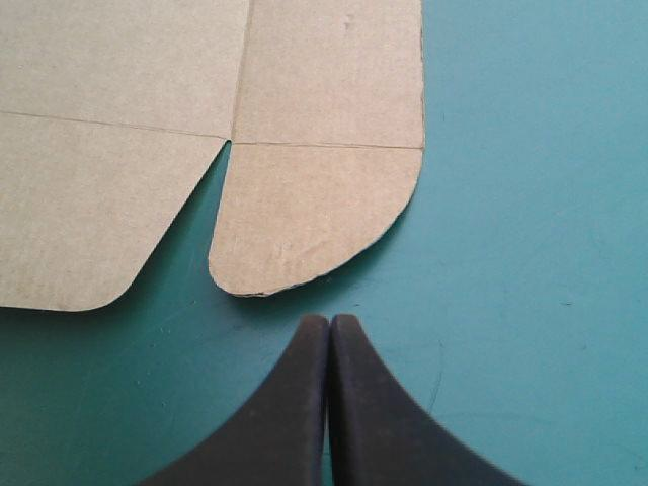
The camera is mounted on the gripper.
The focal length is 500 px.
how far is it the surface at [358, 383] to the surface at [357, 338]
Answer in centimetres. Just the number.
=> 1.8
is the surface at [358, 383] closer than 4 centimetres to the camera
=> no
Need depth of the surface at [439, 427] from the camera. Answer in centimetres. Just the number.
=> 7.5
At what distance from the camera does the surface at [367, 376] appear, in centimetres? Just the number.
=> 8.9
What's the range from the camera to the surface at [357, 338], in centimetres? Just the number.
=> 10.4
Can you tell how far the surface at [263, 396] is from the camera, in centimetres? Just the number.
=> 8.3
